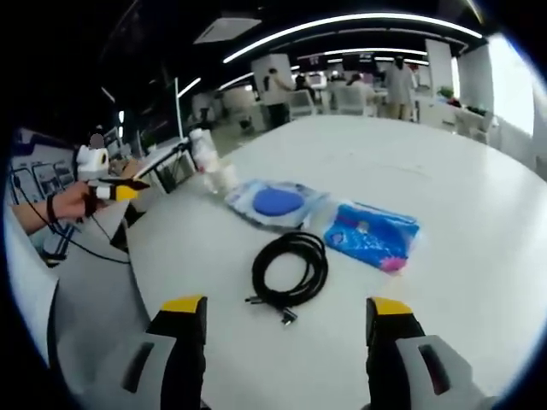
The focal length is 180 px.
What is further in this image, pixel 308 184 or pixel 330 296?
pixel 308 184

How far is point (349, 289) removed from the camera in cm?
19.5

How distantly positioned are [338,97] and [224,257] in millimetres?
2914

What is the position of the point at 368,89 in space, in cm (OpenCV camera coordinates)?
(127.6, -182.3, 198.3)

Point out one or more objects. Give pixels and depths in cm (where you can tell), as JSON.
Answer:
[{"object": "cable", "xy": [289, 266]}, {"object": "bottle", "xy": [205, 158], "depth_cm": 39.7}, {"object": "packet", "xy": [372, 232], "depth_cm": 24.1}, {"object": "bagged disc", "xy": [275, 202], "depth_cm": 35.1}]

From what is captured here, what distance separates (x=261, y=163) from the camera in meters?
0.55

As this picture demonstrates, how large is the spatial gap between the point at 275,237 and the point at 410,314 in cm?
23.7

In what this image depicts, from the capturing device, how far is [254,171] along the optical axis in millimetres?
520

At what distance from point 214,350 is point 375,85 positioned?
3454 mm

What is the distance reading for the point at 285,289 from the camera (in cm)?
21.6

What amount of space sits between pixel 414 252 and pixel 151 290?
17.22 inches

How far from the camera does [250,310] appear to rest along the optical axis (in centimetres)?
20.1

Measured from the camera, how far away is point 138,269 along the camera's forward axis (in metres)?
0.30

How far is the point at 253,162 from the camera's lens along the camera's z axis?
22.72 inches

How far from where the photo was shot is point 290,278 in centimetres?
22.8

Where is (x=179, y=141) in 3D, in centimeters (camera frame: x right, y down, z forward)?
(-35.4, -24.8, 52.0)

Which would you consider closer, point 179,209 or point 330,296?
point 330,296

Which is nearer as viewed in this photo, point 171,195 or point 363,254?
point 363,254
